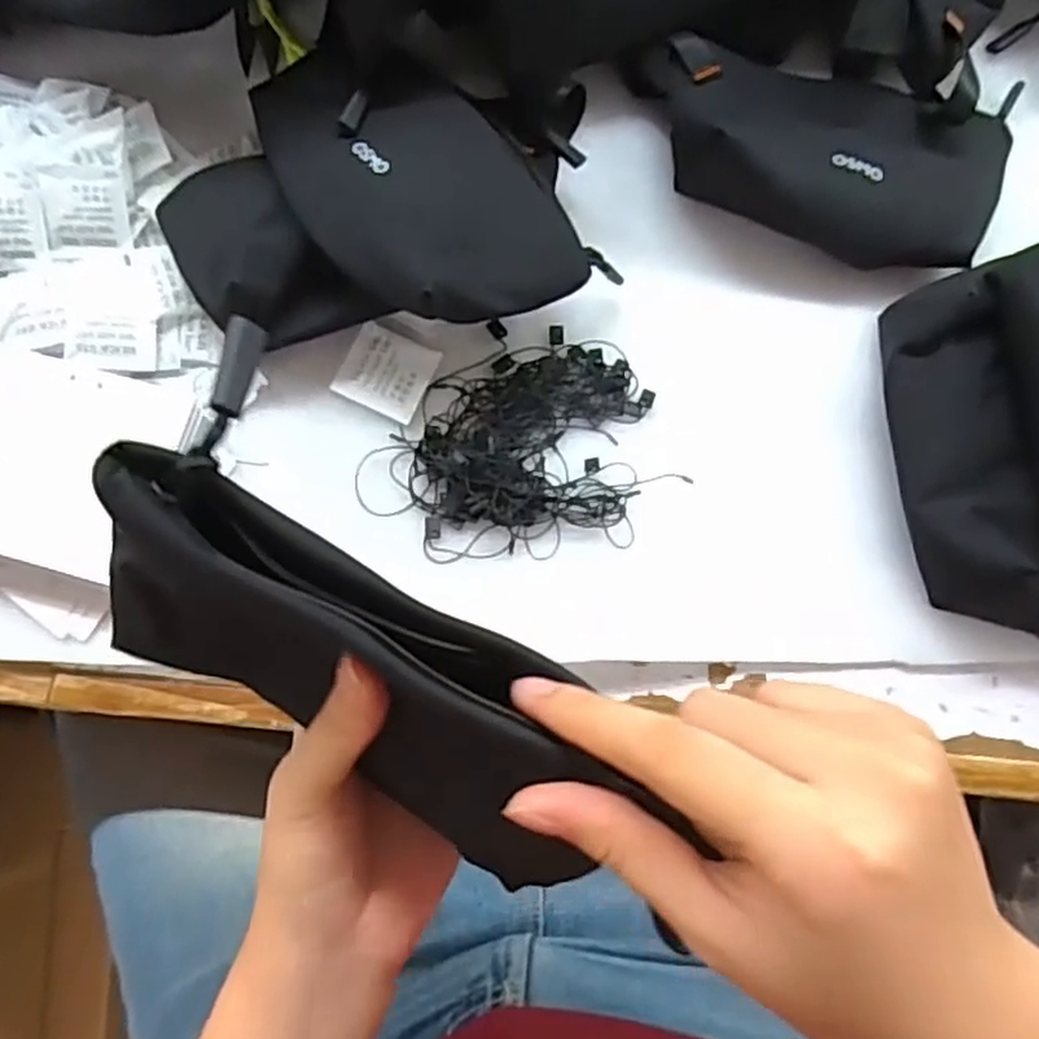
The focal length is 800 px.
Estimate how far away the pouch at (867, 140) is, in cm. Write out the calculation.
Edges: (670, 140), (1004, 181)
True size ≈ 16.8 cm
Apparent size = sqrt((1004 - 670)^2 + (181 - 140)^2) = 337 px
Depth = focal length * true size / apparent size = 800 * 16.8 / 337 = 39.9 cm
